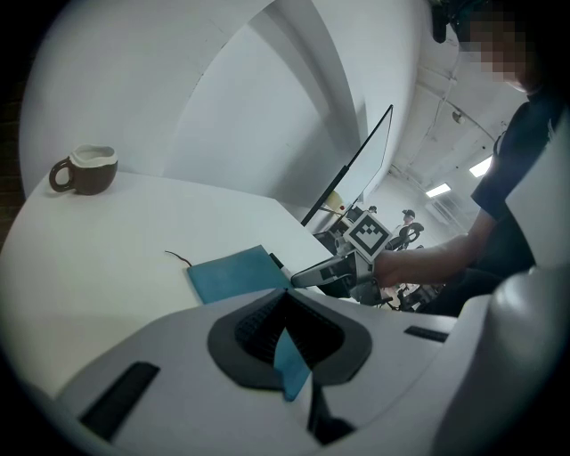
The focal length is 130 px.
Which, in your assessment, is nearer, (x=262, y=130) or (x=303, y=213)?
(x=262, y=130)

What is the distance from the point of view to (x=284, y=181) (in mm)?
946

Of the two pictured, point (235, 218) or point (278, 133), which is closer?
point (235, 218)

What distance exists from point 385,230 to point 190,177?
26.36 inches

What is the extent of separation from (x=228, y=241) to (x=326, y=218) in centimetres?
264.2

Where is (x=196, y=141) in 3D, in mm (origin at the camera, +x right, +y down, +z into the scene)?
(-323, -317, 401)

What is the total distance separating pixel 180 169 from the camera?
1.414 ft

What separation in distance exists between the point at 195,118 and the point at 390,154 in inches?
147.71

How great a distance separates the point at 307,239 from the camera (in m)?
0.519

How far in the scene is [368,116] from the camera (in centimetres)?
72.4

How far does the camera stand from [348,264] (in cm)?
20.9

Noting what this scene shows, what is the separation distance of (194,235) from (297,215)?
139.5 centimetres

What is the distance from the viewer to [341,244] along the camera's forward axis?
9.92 inches

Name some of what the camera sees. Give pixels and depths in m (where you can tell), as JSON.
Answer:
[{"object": "brown mug", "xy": [85, 170]}, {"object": "blue cover", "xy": [233, 273], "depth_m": 0.201}]

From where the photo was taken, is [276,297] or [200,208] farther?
[200,208]

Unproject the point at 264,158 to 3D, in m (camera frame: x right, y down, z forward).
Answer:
(-0.104, -0.366, 0.687)

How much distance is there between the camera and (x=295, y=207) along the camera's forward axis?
135.2cm

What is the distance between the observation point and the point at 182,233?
20.5 centimetres
